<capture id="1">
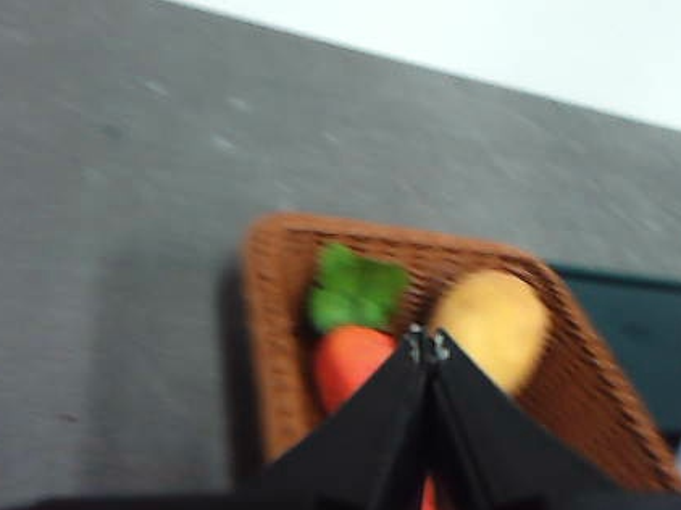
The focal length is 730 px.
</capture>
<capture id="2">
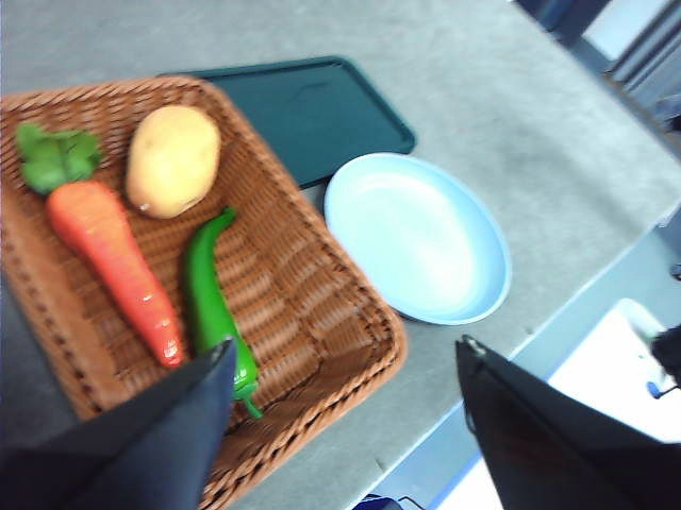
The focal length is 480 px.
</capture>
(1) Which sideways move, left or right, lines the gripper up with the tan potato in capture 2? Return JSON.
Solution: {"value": "left"}
